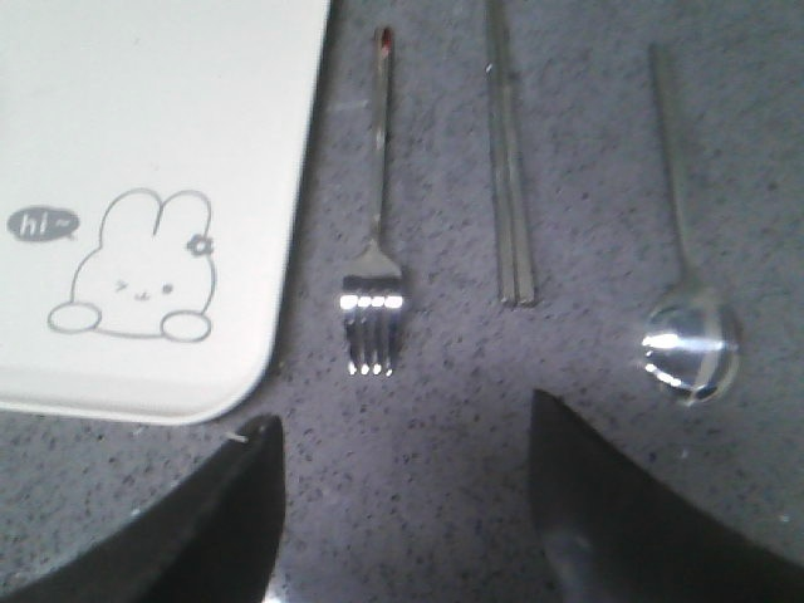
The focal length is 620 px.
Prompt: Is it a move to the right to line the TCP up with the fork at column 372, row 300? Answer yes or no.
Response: No.

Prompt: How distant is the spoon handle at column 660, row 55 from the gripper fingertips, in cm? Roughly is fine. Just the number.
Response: 27

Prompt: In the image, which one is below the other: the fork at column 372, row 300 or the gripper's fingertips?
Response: The gripper's fingertips.

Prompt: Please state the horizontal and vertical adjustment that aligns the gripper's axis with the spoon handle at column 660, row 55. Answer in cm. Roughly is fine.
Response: right: 12, up: 7

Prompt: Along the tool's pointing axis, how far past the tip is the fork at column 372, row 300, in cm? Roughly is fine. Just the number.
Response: 14

